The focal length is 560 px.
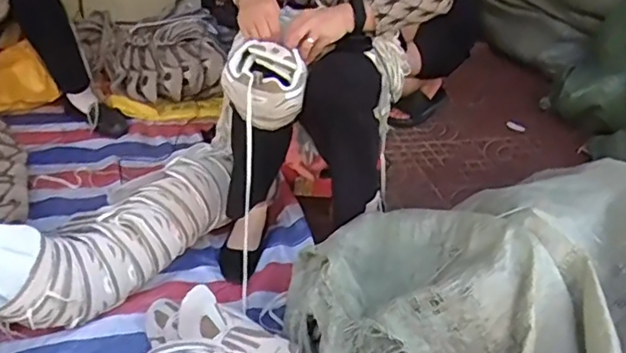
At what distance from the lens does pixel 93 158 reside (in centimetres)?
153.6

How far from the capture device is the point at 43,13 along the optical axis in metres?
1.398

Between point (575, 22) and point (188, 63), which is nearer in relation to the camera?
point (188, 63)

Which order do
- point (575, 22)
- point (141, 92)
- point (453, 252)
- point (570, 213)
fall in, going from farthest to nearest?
point (575, 22) > point (141, 92) > point (570, 213) > point (453, 252)

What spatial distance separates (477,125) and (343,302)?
4.007 feet

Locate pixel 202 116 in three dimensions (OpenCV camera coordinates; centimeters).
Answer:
(-32.8, -17.7, 170.8)

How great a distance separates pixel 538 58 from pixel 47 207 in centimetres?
174.3

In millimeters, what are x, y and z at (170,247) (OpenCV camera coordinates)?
(-291, 146, 1152)

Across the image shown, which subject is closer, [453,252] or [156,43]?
[453,252]

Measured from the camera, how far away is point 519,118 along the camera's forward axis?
1.925 meters

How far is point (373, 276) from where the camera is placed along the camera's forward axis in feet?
3.244

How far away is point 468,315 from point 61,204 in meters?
0.964

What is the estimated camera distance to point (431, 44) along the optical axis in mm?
1786

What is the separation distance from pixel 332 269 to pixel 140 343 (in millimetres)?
406

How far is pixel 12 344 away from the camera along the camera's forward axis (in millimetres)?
1019

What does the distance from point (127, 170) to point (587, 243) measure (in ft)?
3.482

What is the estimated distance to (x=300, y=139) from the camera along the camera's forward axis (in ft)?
4.180

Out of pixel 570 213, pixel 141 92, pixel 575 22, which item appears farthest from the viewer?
pixel 575 22

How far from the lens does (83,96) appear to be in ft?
5.280

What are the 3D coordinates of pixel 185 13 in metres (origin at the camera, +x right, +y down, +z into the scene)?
(-0.411, -0.523, 1.872)

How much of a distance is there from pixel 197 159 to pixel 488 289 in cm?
71.1

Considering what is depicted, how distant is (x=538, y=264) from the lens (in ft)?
2.801

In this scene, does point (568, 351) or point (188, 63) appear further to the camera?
point (188, 63)
